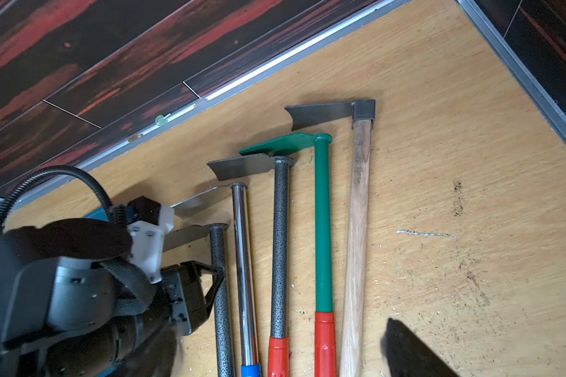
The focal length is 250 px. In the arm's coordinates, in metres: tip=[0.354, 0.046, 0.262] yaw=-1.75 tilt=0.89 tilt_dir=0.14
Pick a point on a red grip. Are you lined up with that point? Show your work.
Red grip: pixel (324, 352)
Going straight down, the gripper lands at: (344, 309)
Offset right in the image ≈ -0.026 m
Offset up in the image ≈ -0.044 m
Image right, in the arm's axes = (cos(yaw), sin(yaw)) = (cos(-1.75), sin(-1.75)) = (-0.178, -0.984)
Image up, in the arm's axes = (-sin(yaw), cos(yaw)) = (0.984, -0.178)
Move = offset right * image right + offset up * image up = -0.026 * (-0.178, -0.984) + (-0.044) * (0.984, -0.178) = (-0.039, 0.033) m
Goal = tip + move = (0.354, 0.046) + (-0.039, 0.033) = (0.315, 0.079) m
Length of the move = sqrt((-0.039)^2 + 0.033^2) = 0.051 m
Lined up (within 0.02 m)? 0.051 >= 0.02, so no
